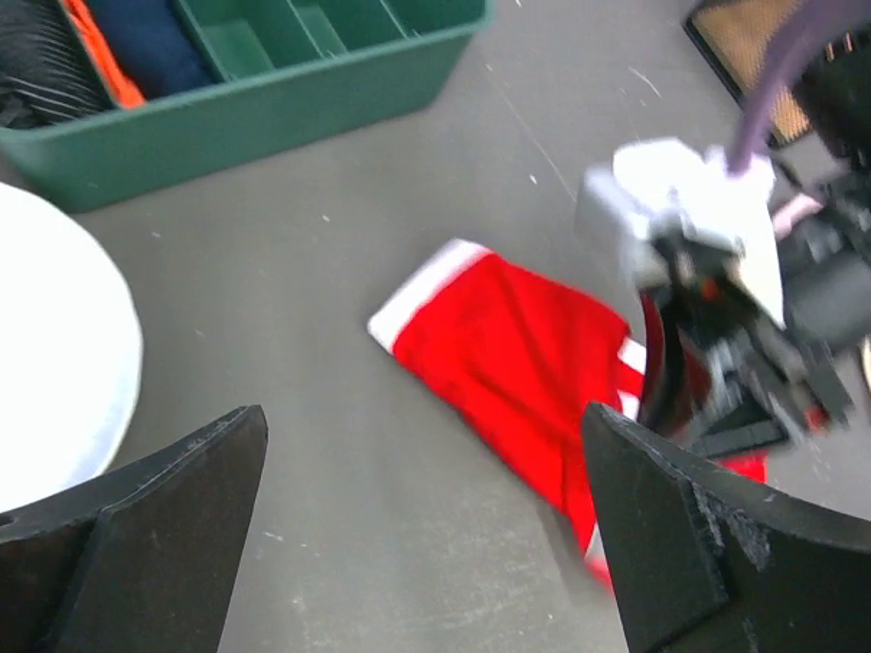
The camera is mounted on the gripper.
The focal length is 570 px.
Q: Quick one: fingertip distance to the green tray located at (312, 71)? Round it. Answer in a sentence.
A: The distance from the fingertips to the green tray located at (312, 71) is 24 cm.
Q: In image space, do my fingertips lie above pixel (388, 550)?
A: Yes.
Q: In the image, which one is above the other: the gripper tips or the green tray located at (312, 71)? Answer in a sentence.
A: The green tray located at (312, 71) appears above the gripper tips in the image.
